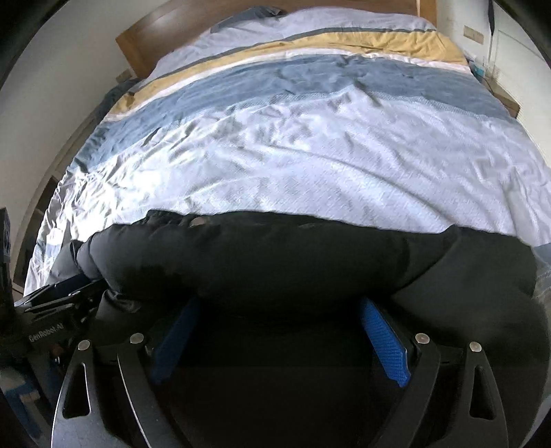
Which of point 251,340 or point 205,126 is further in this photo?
point 205,126

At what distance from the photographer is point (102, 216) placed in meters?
0.327

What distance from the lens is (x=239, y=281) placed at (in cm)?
9.9

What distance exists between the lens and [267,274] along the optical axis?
10.0cm

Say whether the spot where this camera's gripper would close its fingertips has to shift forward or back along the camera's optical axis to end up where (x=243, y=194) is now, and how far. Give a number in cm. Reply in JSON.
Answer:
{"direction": "forward", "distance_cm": 12.9}

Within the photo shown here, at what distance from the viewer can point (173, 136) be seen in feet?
1.245

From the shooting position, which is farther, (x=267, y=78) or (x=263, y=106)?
(x=267, y=78)

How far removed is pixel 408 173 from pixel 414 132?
9.9 cm

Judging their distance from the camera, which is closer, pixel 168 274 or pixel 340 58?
pixel 168 274

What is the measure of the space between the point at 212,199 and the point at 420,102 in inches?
16.52

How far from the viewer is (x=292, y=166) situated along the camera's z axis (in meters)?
0.261

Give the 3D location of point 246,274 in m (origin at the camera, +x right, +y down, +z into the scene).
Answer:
(-0.017, 0.019, 0.099)

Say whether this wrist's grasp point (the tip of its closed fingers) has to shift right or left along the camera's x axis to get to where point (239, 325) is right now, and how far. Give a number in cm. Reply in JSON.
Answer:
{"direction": "left", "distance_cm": 2.5}

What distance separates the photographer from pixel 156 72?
69.7 centimetres

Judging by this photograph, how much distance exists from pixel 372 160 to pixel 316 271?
20.0 centimetres

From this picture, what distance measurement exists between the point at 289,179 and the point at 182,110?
0.413 metres

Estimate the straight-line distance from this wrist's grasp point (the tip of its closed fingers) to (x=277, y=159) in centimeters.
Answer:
19.9

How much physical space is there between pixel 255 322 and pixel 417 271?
0.324ft

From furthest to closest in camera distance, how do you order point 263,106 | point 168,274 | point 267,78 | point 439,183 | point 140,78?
point 140,78, point 267,78, point 263,106, point 439,183, point 168,274

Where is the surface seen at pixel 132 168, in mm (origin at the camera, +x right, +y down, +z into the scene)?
(-332, -148, 372)

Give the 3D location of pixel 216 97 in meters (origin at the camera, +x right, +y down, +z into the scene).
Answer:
(-0.158, -0.339, 0.424)

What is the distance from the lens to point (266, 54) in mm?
532

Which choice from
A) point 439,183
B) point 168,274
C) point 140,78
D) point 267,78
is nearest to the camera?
point 168,274

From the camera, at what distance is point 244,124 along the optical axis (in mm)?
333

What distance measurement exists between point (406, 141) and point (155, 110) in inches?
28.06

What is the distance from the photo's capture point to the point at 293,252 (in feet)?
0.336

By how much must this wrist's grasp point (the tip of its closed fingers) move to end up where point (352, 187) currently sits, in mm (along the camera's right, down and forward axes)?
(79, -89, 94)
